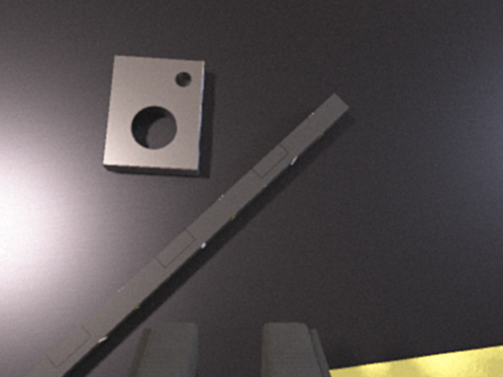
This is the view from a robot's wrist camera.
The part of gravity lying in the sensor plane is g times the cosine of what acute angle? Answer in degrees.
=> 77 degrees
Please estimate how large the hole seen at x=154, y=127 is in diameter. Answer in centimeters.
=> 2.4 cm
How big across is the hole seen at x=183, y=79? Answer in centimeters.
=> 0.9 cm
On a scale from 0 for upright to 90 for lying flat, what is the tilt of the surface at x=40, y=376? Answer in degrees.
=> 90 degrees
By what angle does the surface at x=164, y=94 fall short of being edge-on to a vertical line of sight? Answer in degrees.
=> 90 degrees
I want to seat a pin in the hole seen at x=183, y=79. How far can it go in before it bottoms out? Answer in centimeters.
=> 0.9 cm
